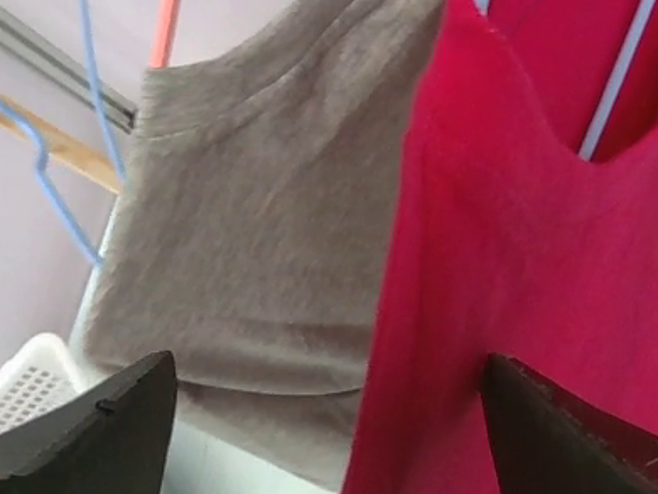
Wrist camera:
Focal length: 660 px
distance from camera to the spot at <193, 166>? 222 mm
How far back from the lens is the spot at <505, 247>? 145 mm
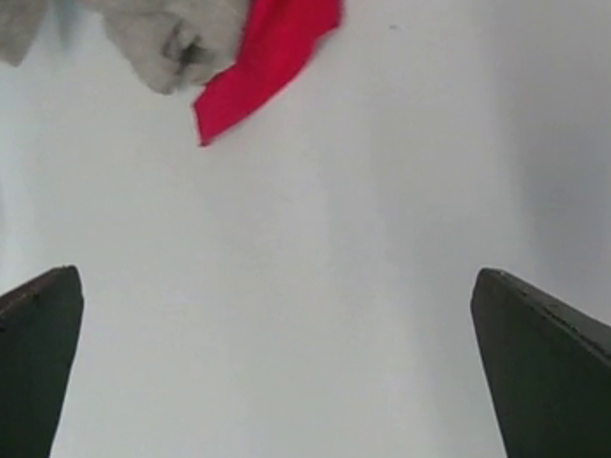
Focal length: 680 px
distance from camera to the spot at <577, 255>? 317 mm
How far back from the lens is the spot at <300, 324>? 402 mm
